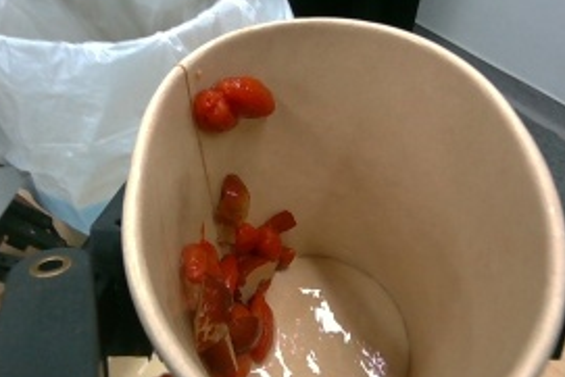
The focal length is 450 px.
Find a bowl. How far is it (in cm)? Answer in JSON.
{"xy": [415, 298], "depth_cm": 13.2}
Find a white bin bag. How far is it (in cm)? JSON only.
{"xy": [67, 30], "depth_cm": 37.6}
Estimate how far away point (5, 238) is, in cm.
31.2
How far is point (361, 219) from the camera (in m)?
0.149
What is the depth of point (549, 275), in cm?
6.7
